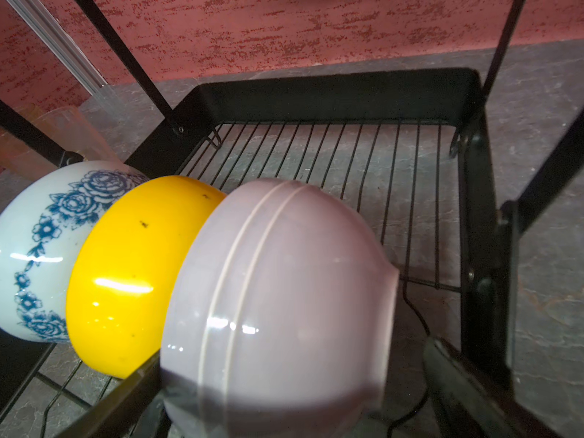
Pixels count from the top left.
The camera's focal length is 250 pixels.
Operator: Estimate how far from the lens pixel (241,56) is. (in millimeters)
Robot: 452
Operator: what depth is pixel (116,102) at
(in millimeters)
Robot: 514
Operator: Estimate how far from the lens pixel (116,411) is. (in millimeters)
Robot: 68
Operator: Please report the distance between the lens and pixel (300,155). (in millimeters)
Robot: 273
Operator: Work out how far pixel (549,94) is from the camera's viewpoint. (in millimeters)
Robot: 234
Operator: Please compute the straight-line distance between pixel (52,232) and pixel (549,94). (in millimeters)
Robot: 412
